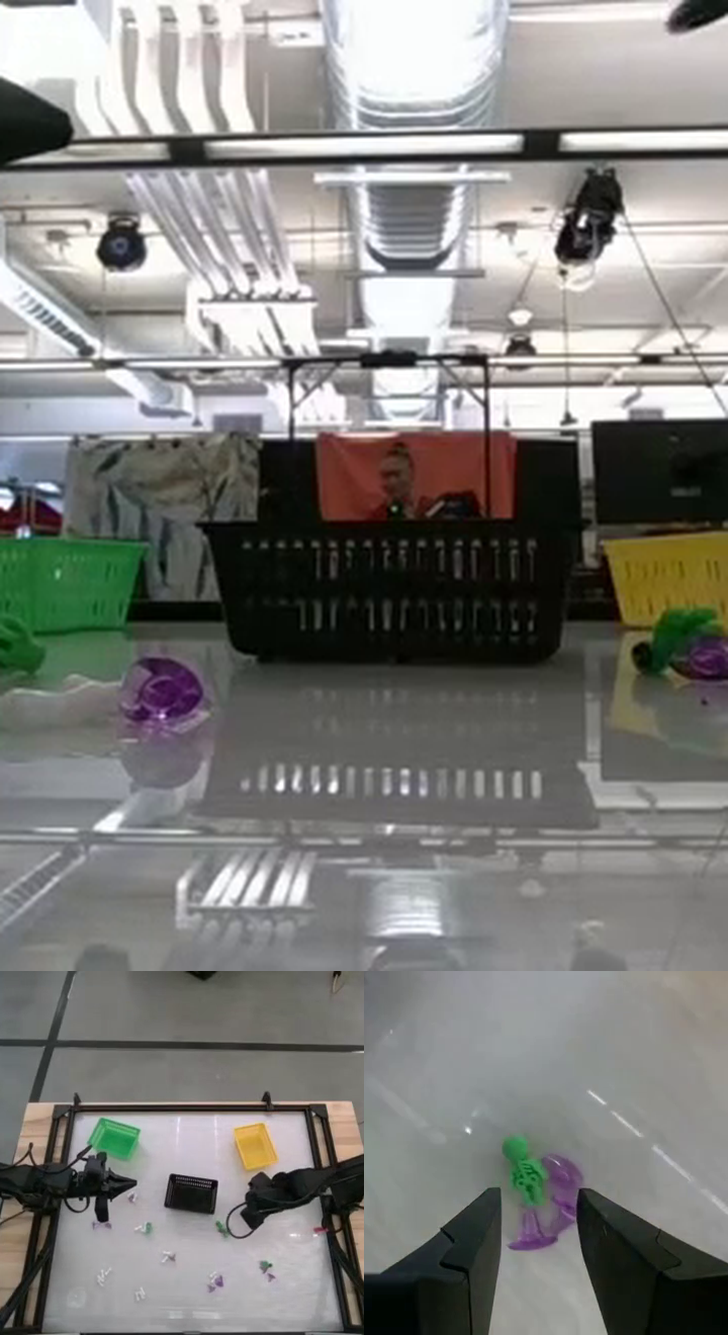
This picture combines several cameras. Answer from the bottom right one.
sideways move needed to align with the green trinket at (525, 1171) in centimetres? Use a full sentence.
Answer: Measured sideways from the fingers, the position of the green trinket at (525, 1171) is 0.6 centimeters left.
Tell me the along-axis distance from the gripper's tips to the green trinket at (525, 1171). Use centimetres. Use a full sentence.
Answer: Projected onto the approach axis, the distance from the fingertips to the green trinket at (525, 1171) comes to 4.6 centimeters.
